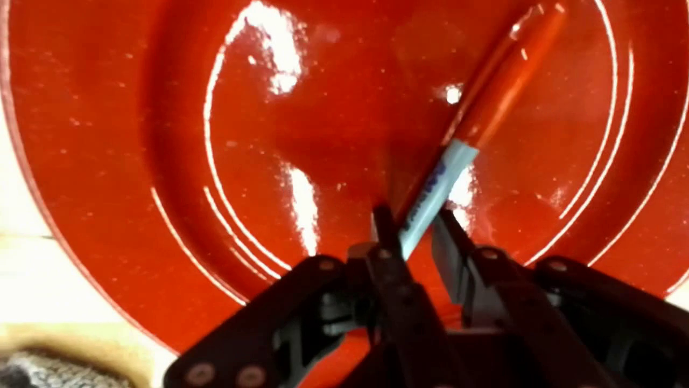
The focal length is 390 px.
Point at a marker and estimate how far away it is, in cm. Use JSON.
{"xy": [513, 62], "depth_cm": 13.7}
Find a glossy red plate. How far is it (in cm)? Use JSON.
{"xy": [221, 122], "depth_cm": 14.3}
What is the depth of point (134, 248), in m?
0.147
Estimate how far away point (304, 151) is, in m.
0.151
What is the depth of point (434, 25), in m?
0.132
